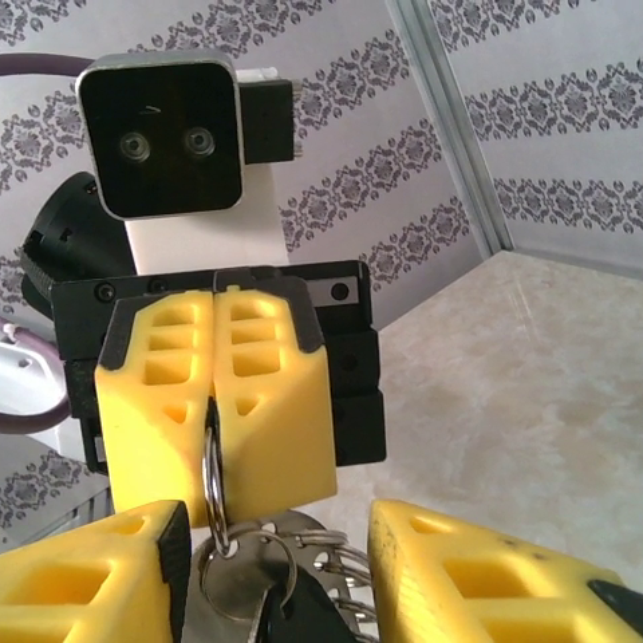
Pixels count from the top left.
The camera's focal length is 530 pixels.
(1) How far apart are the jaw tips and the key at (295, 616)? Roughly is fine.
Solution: roughly 2 centimetres
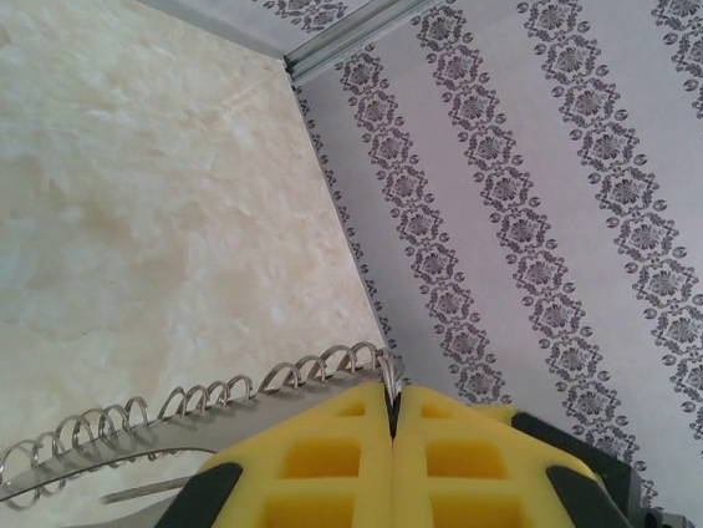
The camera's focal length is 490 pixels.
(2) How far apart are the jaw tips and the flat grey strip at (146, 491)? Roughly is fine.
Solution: roughly 29 centimetres
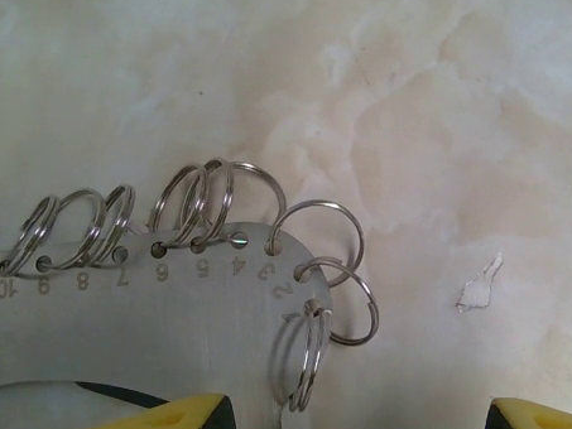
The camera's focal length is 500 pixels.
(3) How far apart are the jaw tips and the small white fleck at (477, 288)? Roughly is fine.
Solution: roughly 5 centimetres
